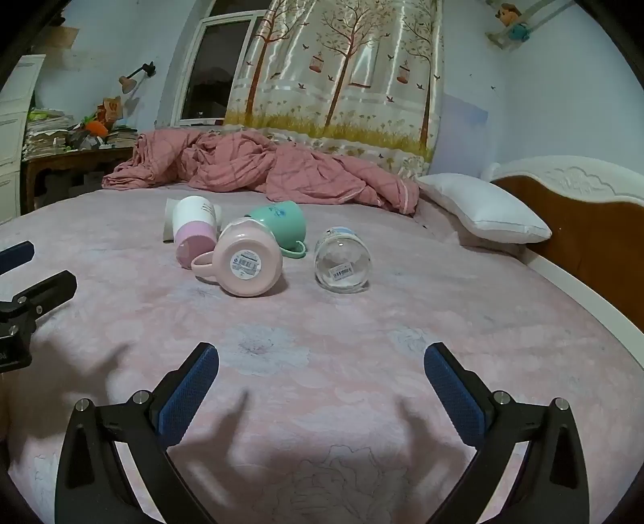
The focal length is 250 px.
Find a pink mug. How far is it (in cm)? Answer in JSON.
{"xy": [247, 262], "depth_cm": 26.4}
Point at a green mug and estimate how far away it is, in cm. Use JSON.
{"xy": [281, 224], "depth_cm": 40.4}
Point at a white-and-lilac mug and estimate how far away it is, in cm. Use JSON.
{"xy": [195, 230], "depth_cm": 30.3}
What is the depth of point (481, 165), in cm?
117.0
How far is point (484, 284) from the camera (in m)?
0.466
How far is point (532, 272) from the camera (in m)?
0.663
